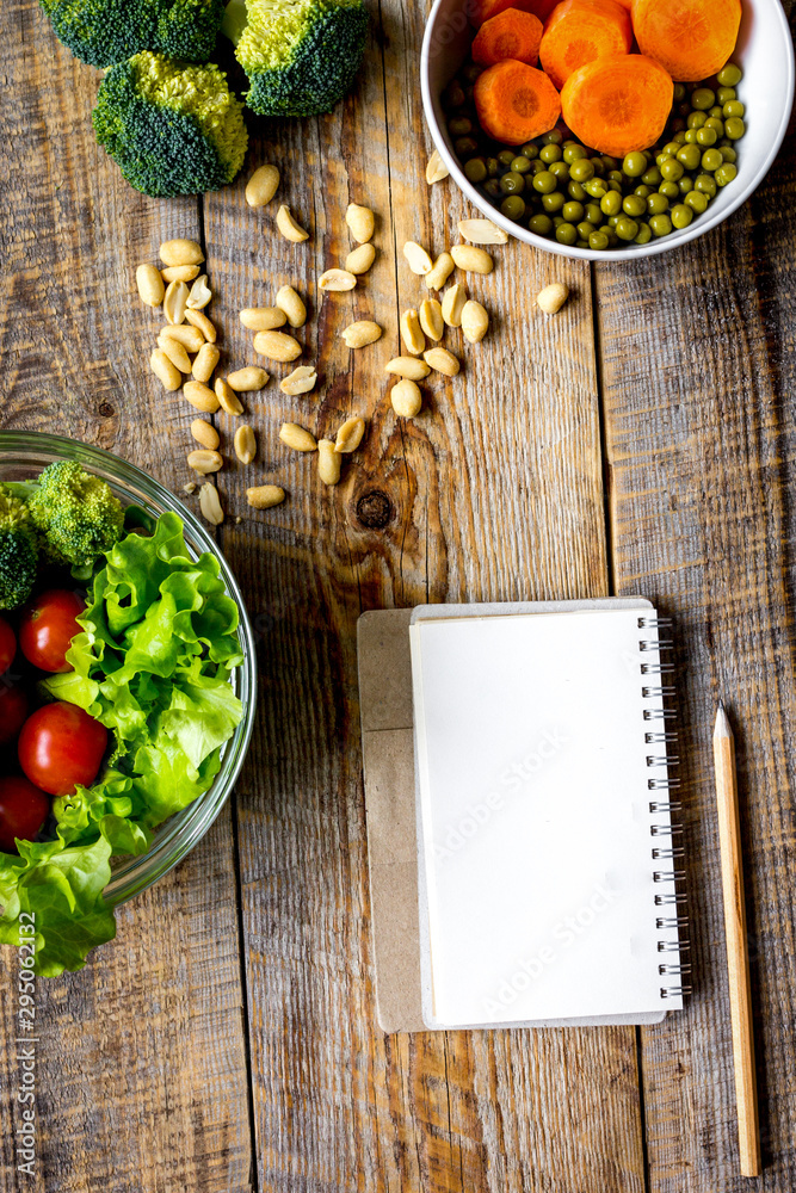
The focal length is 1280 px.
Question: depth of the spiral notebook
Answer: That's 18.8 inches.

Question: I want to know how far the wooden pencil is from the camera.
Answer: About 18.9 inches.

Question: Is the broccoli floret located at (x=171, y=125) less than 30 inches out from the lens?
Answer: yes

